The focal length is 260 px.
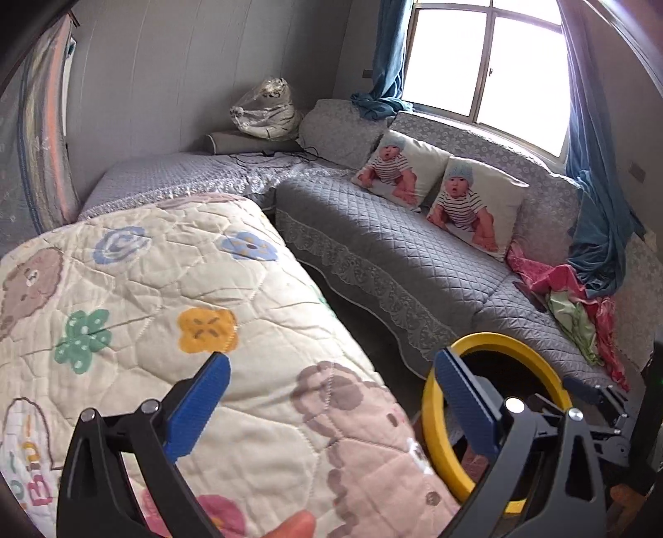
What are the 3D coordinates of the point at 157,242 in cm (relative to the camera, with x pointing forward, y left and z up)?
(31.5, 26.3, 6.0)

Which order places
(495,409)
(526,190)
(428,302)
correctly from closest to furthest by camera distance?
1. (495,409)
2. (428,302)
3. (526,190)

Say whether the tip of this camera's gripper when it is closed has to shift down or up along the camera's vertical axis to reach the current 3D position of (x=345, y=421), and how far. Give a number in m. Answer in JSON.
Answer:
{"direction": "down", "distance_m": 0.072}

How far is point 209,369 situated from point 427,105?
2.039 m

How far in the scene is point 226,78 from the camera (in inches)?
51.39

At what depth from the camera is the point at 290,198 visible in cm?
104.1

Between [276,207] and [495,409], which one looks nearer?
[495,409]

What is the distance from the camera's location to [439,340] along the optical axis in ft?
2.034

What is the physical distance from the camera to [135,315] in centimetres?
21.2

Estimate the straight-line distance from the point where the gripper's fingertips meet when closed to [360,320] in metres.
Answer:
0.846

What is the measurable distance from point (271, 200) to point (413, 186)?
65.5 cm

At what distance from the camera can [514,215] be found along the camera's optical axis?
32.37 inches

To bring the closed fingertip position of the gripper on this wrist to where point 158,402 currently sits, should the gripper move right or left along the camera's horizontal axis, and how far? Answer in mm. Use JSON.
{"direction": "left", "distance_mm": 58}

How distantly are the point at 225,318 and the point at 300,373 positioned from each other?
9.3 cm

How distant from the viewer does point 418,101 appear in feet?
4.905

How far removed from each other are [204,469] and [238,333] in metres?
0.127

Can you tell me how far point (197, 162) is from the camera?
3.970ft

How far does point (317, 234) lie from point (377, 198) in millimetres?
338

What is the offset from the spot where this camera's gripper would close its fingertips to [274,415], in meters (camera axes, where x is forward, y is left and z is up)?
(0.035, 0.042, -0.064)

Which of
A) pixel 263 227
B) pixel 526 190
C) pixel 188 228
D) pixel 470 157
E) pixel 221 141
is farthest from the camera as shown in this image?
pixel 221 141

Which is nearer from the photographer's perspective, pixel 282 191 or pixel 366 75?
pixel 282 191

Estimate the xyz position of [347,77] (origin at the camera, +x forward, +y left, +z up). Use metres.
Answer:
(1.735, -0.132, 1.830)

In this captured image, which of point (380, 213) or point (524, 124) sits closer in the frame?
point (380, 213)

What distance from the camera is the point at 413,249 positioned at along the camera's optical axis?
2.328 feet

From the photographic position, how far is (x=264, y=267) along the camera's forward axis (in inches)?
12.13

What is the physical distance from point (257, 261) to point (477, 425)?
296mm

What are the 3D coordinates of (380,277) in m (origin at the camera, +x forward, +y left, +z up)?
(0.763, -0.145, 0.013)
